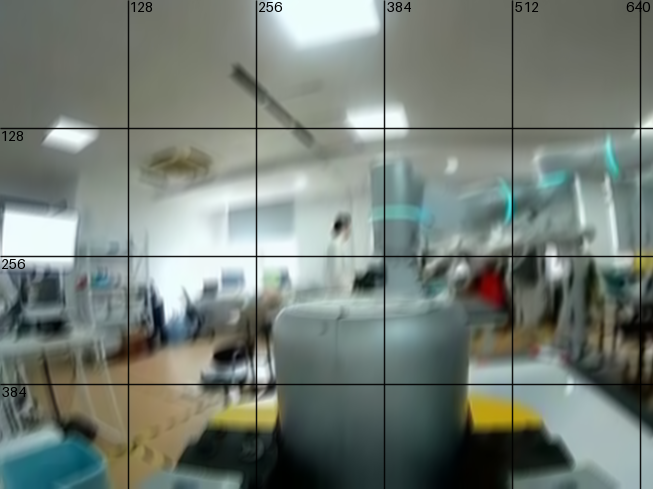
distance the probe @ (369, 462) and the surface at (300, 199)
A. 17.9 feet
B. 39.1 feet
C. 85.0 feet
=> A
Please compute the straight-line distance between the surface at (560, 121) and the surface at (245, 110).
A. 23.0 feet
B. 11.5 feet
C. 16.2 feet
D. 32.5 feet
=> B
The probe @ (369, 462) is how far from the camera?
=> 0.2 feet.
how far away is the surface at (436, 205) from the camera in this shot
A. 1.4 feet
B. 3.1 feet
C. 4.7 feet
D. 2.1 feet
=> D
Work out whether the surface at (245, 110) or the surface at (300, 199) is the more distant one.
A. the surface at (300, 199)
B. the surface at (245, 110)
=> A
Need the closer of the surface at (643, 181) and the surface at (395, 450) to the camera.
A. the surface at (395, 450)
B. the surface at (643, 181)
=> A
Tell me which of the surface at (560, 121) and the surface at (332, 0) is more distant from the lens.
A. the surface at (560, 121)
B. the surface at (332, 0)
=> A
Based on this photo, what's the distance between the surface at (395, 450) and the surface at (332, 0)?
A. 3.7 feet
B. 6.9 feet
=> B
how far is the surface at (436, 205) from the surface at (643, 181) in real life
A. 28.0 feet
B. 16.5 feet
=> B
